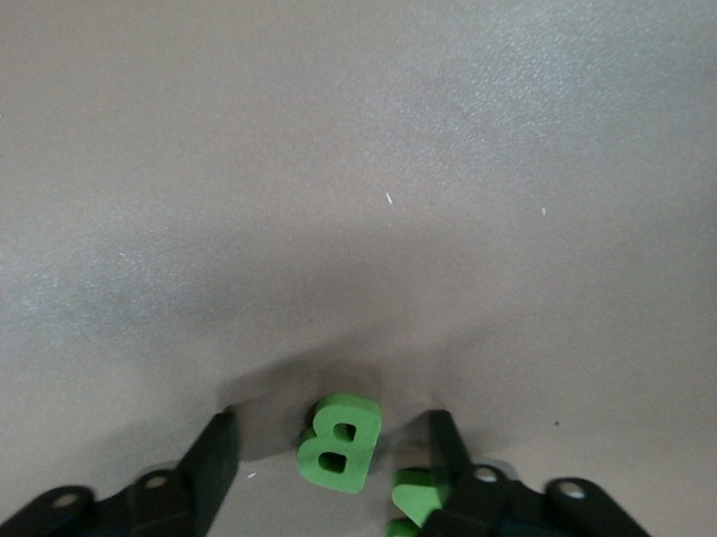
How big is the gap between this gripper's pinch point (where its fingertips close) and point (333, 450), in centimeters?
1.6

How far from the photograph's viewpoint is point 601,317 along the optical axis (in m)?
0.144

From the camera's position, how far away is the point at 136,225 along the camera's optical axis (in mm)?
144

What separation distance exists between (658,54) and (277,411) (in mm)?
168

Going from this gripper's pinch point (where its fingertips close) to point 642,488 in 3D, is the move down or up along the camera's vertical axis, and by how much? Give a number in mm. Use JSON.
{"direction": "down", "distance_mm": 18}

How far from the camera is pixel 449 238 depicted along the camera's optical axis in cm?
14.1

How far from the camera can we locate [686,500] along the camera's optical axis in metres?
0.154

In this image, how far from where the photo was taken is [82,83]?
137mm

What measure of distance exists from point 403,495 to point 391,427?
2.3 centimetres

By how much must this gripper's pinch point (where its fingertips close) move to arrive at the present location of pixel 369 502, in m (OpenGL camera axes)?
(0.014, -0.025, 0.006)

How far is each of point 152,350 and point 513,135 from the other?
0.460 feet

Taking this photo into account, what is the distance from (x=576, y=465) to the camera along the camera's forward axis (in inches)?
6.02

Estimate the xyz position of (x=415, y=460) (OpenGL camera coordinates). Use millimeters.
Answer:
(19, -68, -154)

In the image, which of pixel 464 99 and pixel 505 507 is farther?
pixel 464 99

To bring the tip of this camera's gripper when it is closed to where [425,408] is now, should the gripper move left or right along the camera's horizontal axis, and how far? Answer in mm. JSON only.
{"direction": "right", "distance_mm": 33}

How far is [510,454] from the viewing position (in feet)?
0.501

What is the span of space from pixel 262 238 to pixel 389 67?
0.221ft

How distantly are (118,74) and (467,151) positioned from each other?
0.373ft

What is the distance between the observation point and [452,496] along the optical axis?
10.0 centimetres

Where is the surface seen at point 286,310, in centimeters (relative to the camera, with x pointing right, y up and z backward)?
(-2.5, -1.4, -14.7)

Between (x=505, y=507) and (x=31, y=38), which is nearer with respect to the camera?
(x=505, y=507)

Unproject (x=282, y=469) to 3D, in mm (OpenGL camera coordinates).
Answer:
(-28, -72, -156)

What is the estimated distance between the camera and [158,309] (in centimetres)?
14.8

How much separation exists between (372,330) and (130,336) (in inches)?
3.31

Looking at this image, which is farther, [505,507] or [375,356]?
[375,356]
